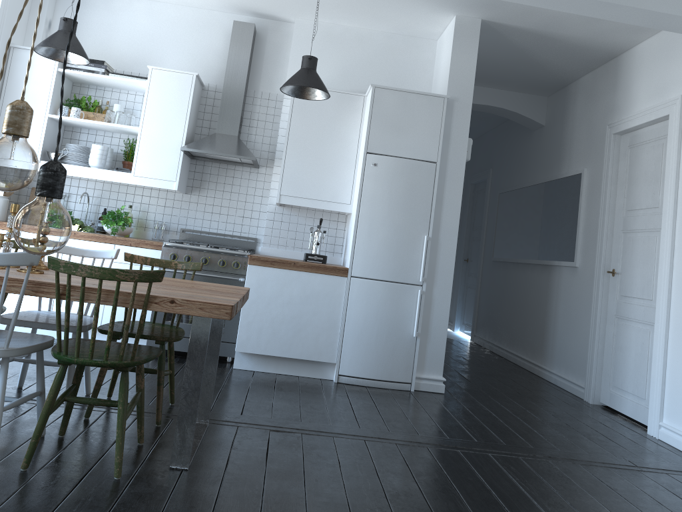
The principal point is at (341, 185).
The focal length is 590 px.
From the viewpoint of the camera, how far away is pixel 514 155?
7.69 metres

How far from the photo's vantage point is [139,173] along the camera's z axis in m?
5.00

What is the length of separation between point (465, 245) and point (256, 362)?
5.46 metres

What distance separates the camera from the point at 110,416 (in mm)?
3038

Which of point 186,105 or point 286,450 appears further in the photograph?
point 186,105

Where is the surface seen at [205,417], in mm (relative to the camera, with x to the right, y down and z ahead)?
(-712, 1215, 3080)

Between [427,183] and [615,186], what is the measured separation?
180cm

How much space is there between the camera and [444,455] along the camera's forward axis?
3114 mm

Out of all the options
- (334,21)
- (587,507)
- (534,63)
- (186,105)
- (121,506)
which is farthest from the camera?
(534,63)

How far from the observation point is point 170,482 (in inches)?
92.2

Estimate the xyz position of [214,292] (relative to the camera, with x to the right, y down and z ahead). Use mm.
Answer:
(-632, 532, 2939)

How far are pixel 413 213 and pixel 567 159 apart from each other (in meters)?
2.35

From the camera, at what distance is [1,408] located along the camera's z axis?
230cm

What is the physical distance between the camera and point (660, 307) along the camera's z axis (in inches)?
167

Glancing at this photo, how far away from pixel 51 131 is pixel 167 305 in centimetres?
338

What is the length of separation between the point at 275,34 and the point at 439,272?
2722 millimetres

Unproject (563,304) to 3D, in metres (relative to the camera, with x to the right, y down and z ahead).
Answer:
(2.19, 1.16, 5.77)

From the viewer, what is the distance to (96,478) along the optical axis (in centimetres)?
229

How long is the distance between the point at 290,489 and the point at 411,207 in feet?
8.59

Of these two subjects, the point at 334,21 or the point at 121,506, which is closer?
the point at 121,506

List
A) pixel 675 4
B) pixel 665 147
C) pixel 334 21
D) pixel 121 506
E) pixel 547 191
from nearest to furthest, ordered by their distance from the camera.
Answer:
pixel 121 506, pixel 675 4, pixel 665 147, pixel 334 21, pixel 547 191

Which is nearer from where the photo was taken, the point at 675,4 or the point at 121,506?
the point at 121,506

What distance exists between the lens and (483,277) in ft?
27.0
